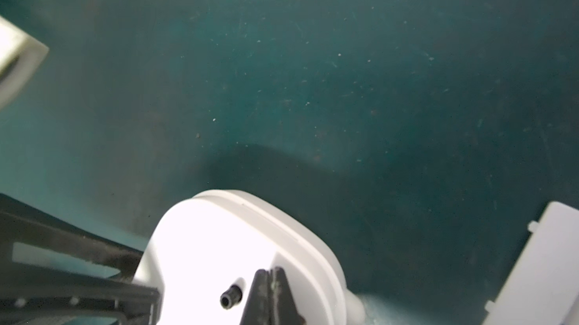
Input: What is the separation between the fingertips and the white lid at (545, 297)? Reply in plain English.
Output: Distance from the fingertips to the white lid at (545, 297): 4.1 in.
